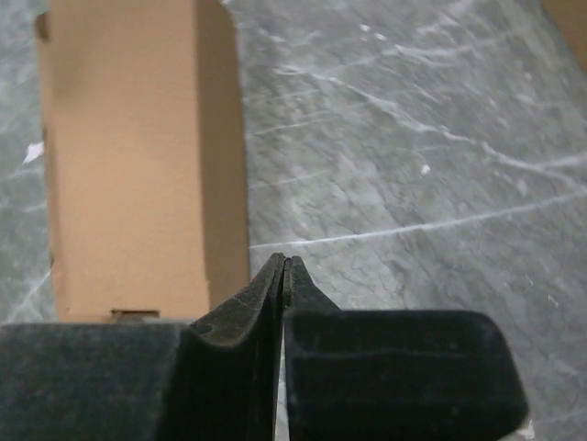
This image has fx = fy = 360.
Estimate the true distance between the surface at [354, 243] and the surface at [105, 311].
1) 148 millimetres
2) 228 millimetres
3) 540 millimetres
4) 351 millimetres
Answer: 1)
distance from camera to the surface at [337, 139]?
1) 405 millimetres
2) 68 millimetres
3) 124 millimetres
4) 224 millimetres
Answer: 4)
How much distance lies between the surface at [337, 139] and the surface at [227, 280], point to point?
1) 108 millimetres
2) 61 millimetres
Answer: 1)
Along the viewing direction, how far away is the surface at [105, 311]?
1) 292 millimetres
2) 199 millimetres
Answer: 2)
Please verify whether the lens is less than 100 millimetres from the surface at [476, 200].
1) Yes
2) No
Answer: 2)
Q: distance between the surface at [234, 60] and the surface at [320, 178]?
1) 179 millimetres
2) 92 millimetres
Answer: 2)
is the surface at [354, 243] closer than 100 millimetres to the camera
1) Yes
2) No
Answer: 2)
